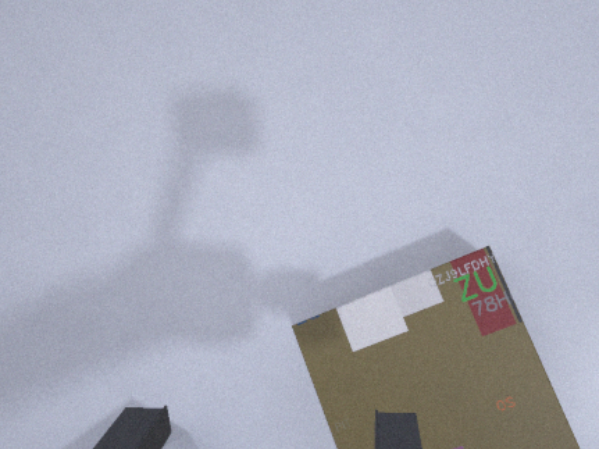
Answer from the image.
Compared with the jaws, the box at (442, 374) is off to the right.
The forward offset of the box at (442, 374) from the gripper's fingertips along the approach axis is 77 millimetres.
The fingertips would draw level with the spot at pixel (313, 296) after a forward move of 143 millimetres.
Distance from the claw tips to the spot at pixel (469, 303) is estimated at 119 millimetres.
